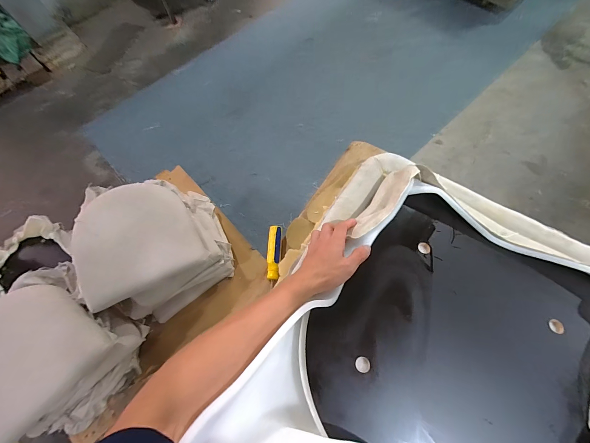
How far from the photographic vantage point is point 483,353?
0.394 m

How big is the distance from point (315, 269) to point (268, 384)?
0.181 metres

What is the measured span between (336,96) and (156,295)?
2.035 m

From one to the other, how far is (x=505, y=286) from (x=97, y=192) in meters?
1.417

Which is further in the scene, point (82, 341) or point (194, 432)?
point (82, 341)

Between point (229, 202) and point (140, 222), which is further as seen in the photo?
point (229, 202)

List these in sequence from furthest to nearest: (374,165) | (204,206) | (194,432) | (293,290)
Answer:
(204,206) > (374,165) > (293,290) > (194,432)

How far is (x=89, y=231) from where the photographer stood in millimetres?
1042

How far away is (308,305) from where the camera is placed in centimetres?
37.8

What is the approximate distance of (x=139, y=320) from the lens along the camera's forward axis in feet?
3.881

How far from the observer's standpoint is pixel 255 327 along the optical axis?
33.4 centimetres

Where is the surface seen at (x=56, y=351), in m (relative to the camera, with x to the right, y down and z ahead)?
(-0.943, 0.513, 1.072)

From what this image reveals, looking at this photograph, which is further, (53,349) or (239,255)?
(239,255)

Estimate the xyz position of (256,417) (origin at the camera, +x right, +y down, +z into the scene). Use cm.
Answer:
(-5.2, 26.8, 37.2)

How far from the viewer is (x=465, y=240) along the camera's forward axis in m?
0.479

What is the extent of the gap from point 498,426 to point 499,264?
23.1cm

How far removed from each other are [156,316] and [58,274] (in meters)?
0.442

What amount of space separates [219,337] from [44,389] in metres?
1.246

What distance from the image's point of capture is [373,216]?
1.569 ft

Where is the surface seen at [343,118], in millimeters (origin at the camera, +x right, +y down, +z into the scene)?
(420, -892, 2334)

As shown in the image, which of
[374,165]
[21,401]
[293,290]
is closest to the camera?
[293,290]

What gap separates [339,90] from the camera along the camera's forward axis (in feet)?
7.619

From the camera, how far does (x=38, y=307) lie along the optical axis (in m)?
1.033
